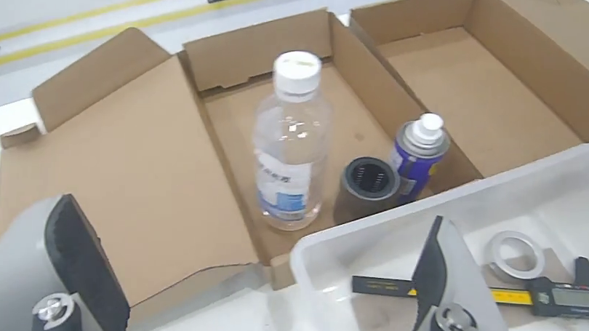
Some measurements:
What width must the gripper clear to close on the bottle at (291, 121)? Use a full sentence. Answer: From the image, the width of the bottle at (291, 121) is estimated at 5.8 centimetres.
